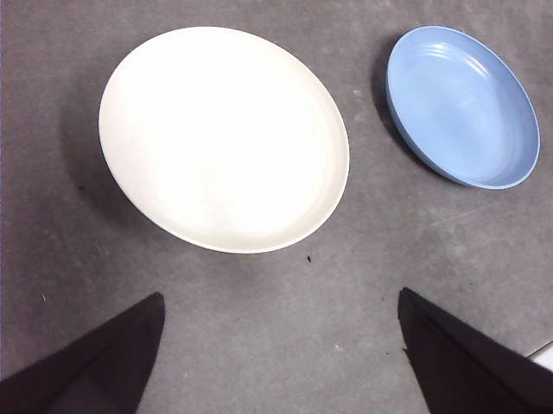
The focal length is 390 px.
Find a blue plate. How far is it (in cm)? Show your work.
Pixel: (462, 105)
Endpoints: (404, 34), (517, 184)
Apparent span = sqrt((517 - 404)^2 + (184 - 34)^2) = 188 px
Physical span: about 20.2 cm
Depth = focal length * physical span / apparent span = 390 * 20.2 / 188 = 41.9 cm
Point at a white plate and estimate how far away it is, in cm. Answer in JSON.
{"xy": [223, 138], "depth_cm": 33.9}
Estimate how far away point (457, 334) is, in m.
0.091
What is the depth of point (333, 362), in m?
0.307
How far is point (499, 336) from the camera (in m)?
0.370
